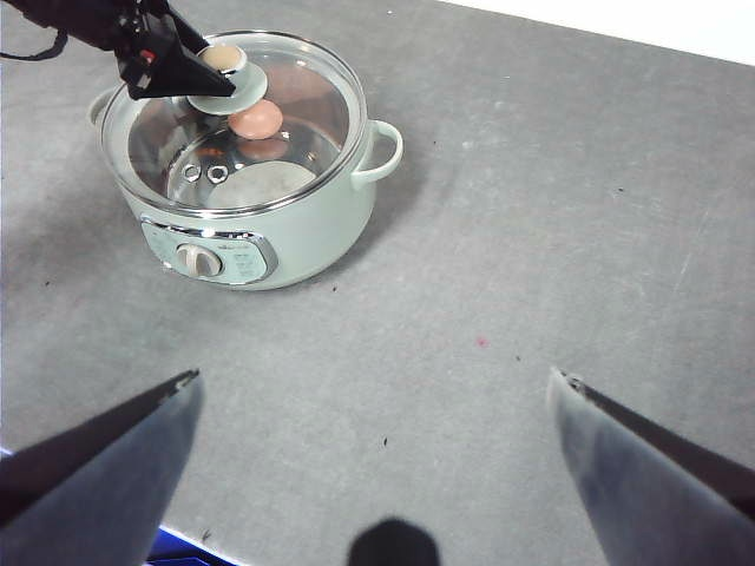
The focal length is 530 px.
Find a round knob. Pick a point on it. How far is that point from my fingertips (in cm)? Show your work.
Where the fingertips would meet: pixel (386, 383), depth: about 13.4 cm
Round knob: pixel (203, 264), depth: about 46.5 cm
Forward = object depth - fingertip depth = 46.5 - 13.4 = 33.1 cm
Right of the fingertips: about -16.0 cm
Down from the fingertips: about -4.0 cm
Straight-line distance = sqrt(forward^2 + right^2 + down^2) = sqrt(33.1^2 + (-16.0)^2 + (-4.0)^2) = 37.0 cm
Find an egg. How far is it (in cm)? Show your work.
Pixel: (257, 123)
Edges: (236, 132), (280, 111)
Size in pixels = sqrt((280 - 236)^2 + (132 - 111)^2) = 49 px
Real size: about 5.1 cm
Distance = focal length * real size / size in pixels = 530 * 5.1 / 49 = 55.2 cm
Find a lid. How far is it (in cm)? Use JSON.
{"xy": [174, 153], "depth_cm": 54.7}
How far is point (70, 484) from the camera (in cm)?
8.0
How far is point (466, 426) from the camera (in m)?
0.472
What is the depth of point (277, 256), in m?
0.477
